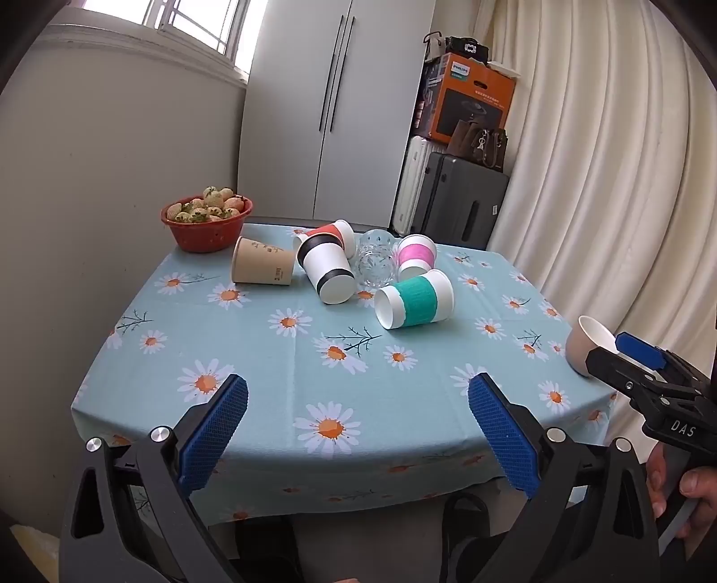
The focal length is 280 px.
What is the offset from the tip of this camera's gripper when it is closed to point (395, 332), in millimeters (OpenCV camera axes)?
(46, 8, 235)

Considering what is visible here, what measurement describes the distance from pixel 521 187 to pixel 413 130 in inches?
29.56

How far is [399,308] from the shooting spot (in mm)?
337

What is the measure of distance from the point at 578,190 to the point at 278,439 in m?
1.251

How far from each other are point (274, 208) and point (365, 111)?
0.822 m

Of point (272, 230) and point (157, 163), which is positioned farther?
point (157, 163)

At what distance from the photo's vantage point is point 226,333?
305 millimetres

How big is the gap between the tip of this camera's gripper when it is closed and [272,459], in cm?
14.5

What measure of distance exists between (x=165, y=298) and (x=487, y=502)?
803 mm

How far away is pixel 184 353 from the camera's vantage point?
26.5 cm

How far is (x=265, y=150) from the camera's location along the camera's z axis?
55.16 inches

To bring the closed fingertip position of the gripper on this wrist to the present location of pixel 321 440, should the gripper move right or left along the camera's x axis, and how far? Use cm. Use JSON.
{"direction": "left", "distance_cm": 3.4}

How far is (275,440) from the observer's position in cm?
21.2

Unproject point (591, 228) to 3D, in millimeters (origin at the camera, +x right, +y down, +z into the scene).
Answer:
(885, -274, 760)

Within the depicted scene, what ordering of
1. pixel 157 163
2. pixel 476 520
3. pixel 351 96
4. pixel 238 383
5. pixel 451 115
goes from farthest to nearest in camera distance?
pixel 351 96
pixel 451 115
pixel 157 163
pixel 476 520
pixel 238 383

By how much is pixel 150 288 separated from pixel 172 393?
0.696ft

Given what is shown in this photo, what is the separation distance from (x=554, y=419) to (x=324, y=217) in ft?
5.462

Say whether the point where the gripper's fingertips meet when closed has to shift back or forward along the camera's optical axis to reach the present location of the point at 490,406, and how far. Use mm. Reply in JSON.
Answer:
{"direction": "back", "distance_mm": 40}

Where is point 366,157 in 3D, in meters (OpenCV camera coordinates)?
(0.036, -0.858, 1.517)

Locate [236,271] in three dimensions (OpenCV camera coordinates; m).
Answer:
(-0.172, -0.039, 0.358)

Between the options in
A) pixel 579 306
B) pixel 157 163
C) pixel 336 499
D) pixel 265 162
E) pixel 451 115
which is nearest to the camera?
pixel 336 499

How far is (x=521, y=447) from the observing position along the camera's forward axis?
0.065m

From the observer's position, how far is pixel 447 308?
0.357 metres

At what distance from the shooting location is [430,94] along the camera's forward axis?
119.8 cm

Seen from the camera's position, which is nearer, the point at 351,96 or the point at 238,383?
the point at 238,383

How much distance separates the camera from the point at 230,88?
0.989 meters

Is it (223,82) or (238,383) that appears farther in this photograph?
(223,82)
